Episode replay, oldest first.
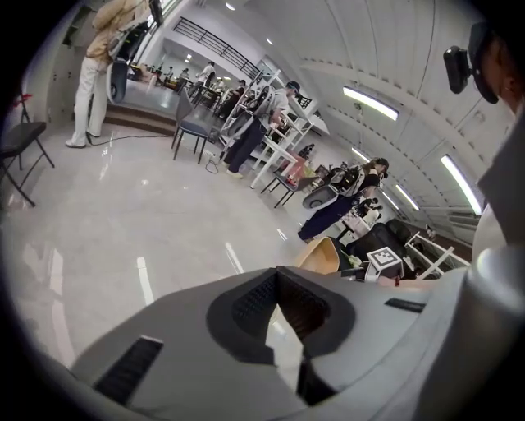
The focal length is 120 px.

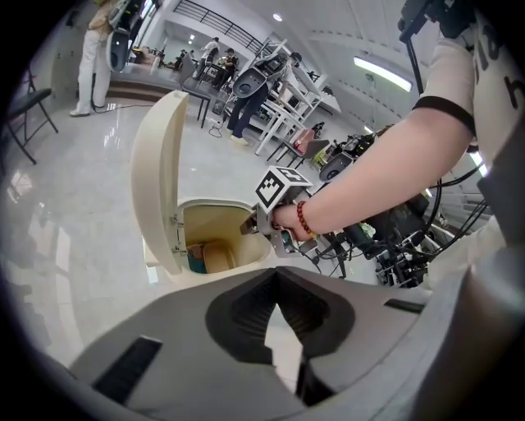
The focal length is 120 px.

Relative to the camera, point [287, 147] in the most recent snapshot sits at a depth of 156 cm.
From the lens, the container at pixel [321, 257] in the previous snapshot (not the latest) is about 34 cm away.
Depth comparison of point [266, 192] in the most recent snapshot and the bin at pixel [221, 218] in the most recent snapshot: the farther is the bin at pixel [221, 218] in the most recent snapshot.
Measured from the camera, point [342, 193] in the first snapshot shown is 134 cm away.
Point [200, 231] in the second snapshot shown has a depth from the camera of 41 cm.
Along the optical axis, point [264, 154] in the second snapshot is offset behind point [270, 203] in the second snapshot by 172 cm.
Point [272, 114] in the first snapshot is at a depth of 137 cm.
